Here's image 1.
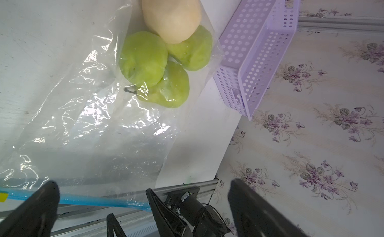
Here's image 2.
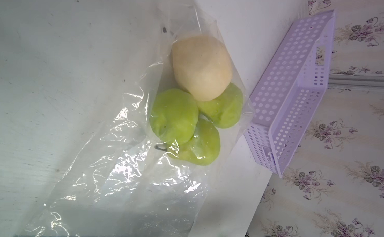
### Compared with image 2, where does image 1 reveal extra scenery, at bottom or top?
bottom

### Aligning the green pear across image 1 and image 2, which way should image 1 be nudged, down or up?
down

